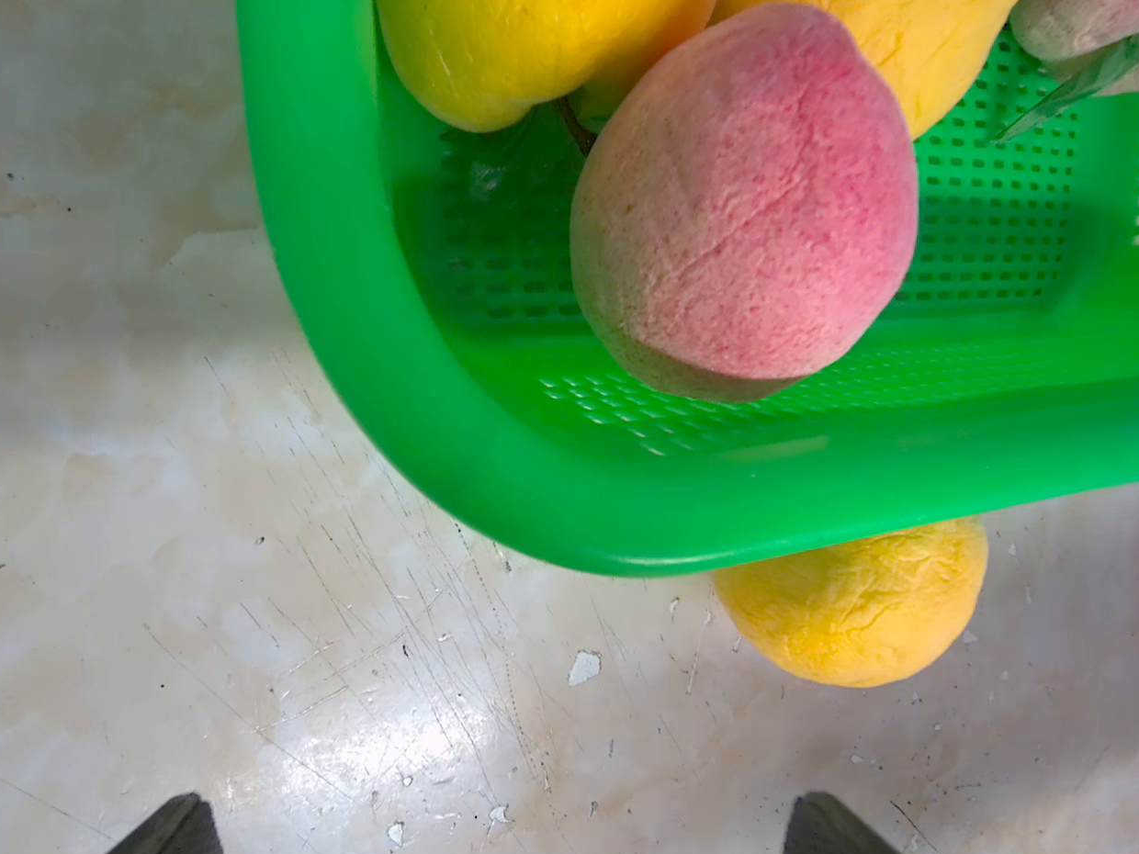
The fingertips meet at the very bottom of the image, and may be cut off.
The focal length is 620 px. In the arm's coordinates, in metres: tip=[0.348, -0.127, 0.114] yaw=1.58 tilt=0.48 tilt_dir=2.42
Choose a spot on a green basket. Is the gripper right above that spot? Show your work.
Green basket: pixel (329, 271)
Spot straight below the gripper: (384, 626)
Error right in the picture ≈ -0.022 m
Error up in the picture ≈ 0.078 m
Picture right, in the arm's axes = (cos(yaw), sin(yaw)) = (cos(1.58), sin(1.58)) = (-0.009, 1.000)
Picture up, in the arm's axes = (-sin(yaw), cos(yaw)) = (-1.000, -0.009)
Move = error right · picture right + error up · picture up = -0.022 · (-0.009, 1.000) + 0.078 · (-1.000, -0.009) = (-0.078, -0.023) m
New position = tip + move = (0.348, -0.127) + (-0.078, -0.023) = (0.270, -0.150) m
Length of the move = √((-0.078)² + (-0.023)²) = 0.081 m
Lined up (within 0.02 m)? 0.081 ≥ 0.02, so no
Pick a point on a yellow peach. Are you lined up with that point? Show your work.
Yellow peach: pixel (855, 614)
Spot straight below the gripper: (384, 626)
Error right in the picture ≈ 0.119 m
Error up in the picture ≈ 0.009 m
Picture right, in the arm's axes = (cos(yaw), sin(yaw)) = (cos(1.58), sin(1.58)) = (-0.009, 1.000)
Picture up, in the arm's axes = (-sin(yaw), cos(yaw)) = (-1.000, -0.009)
Move = error right · picture right + error up · picture up = 0.119 · (-0.009, 1.000) + 0.009 · (-1.000, -0.009) = (-0.010, 0.119) m
New position = tip + move = (0.348, -0.127) + (-0.010, 0.119) = (0.338, -0.008) m
Length of the move = √((-0.010)² + 0.119²) = 0.119 m
Lined up (within 0.02 m)? 0.119 ≥ 0.02, so no
